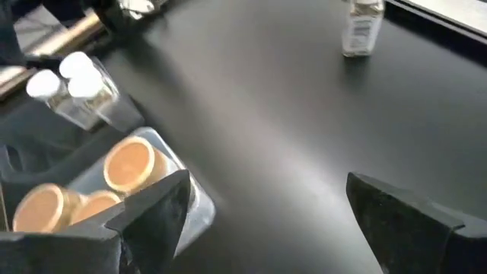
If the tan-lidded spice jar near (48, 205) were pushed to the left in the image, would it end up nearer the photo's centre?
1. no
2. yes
1. no
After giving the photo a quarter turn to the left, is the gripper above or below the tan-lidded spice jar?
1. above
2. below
1. above
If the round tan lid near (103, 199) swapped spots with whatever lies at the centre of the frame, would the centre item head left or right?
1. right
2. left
2. left
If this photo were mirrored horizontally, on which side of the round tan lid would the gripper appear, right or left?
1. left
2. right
1. left
